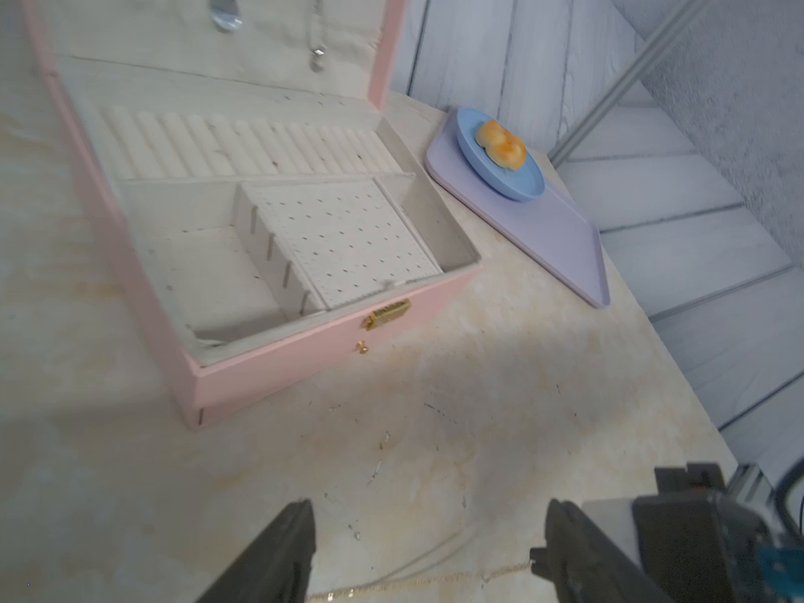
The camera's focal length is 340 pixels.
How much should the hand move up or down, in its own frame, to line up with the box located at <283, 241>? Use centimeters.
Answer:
Go 3.5 centimeters up.
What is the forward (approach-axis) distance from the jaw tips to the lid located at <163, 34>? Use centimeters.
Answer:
That'd be 18.0 centimeters.
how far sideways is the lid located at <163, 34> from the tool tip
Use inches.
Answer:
Close to 5.8 inches left.
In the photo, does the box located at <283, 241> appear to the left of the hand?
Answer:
Yes
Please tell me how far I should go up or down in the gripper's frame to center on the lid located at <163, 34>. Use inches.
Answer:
You'd move 5.4 inches up.
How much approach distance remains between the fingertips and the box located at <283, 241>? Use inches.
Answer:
5.4 inches more.
